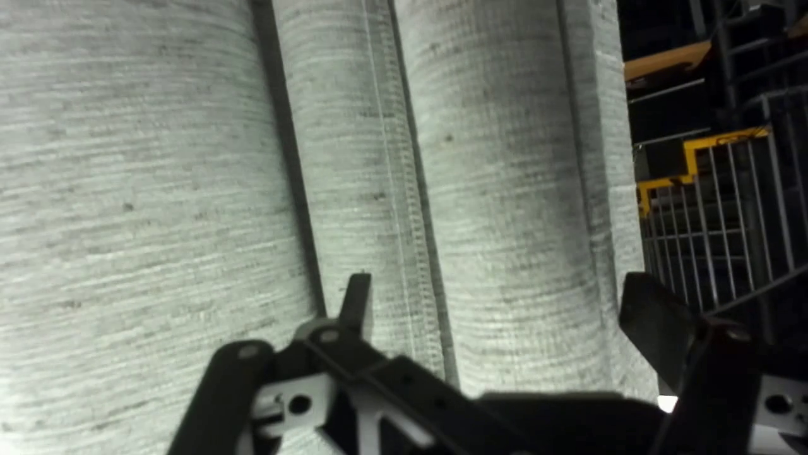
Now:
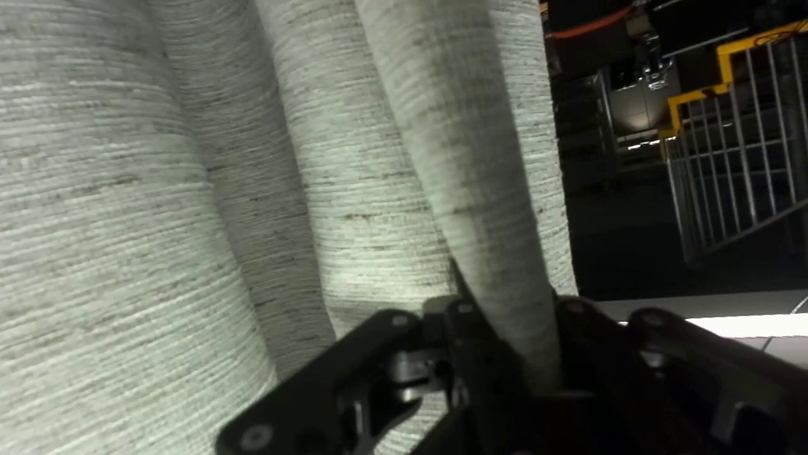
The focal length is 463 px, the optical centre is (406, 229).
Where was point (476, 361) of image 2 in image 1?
on the gripper
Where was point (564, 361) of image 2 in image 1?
on the gripper
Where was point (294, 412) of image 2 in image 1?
on the gripper
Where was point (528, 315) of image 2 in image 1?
on the gripper
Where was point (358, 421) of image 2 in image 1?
on the gripper
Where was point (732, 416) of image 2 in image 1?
on the gripper
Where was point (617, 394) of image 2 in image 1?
on the gripper
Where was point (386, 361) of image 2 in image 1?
on the gripper
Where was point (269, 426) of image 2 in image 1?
on the gripper
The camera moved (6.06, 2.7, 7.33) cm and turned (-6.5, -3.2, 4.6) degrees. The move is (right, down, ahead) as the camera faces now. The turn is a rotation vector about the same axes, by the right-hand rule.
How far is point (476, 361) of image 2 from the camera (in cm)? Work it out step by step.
Match in image 1: it moves with the camera, so can't triangulate
Estimated depth ~ 9.7 cm
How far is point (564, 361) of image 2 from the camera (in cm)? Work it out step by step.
Match in image 1: it moves with the camera, so can't triangulate
Estimated depth ~ 12.1 cm
